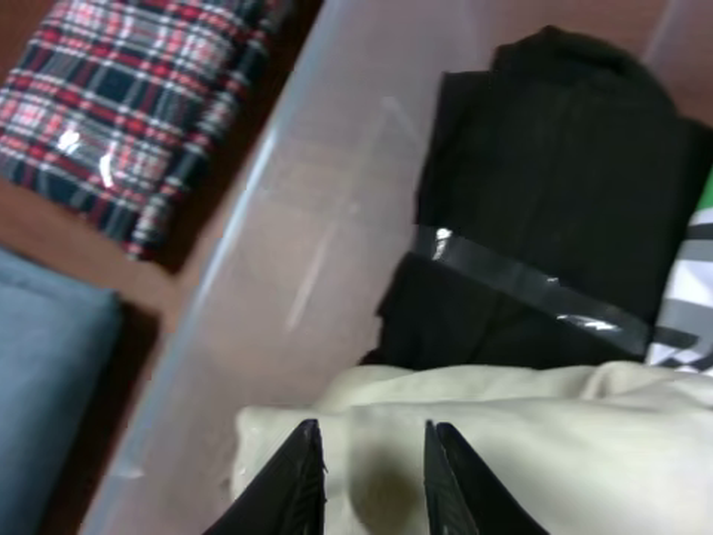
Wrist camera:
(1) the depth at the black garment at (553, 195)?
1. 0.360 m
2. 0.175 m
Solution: 2
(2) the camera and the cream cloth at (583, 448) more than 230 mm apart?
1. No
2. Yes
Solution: 1
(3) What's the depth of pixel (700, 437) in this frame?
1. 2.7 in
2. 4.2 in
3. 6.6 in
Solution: 2
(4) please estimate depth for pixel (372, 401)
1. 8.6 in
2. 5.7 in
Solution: 2
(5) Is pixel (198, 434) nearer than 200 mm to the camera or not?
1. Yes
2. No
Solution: 1
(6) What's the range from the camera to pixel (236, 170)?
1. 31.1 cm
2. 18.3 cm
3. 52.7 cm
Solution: 1
